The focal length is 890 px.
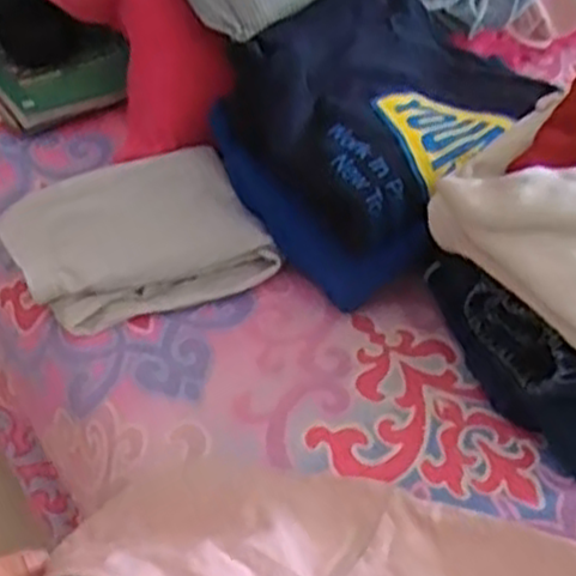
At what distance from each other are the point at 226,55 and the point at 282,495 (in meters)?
0.34

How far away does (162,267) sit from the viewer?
69.2 cm

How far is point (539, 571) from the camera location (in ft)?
1.68

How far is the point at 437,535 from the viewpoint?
543 millimetres

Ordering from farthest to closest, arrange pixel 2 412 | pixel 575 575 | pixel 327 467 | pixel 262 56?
pixel 2 412, pixel 262 56, pixel 327 467, pixel 575 575

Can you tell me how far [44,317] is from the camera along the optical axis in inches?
26.62

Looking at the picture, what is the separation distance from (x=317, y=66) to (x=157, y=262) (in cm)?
19.1

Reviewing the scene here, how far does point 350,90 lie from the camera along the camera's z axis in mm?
682

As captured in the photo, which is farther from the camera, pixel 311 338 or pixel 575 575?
pixel 311 338

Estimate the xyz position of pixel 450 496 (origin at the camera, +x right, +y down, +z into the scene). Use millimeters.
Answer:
(104, 133, 563)

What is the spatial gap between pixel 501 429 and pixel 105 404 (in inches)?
10.82

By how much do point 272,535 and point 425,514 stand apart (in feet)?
0.33

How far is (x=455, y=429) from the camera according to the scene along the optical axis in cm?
60.2

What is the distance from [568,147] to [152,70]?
0.35 meters

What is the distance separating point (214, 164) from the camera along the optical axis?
75.1 cm

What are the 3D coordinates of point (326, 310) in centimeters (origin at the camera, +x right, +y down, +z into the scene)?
(2.9, 1.8, 67.5)

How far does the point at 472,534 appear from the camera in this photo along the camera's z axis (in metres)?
0.54

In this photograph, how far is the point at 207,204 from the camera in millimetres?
723

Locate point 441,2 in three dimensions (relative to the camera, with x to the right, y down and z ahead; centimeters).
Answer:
(13.2, -24.5, 78.5)

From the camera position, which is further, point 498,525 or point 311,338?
point 311,338

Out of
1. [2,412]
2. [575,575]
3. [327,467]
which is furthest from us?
[2,412]

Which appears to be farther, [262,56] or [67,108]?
[67,108]

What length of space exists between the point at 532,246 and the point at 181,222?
289 millimetres
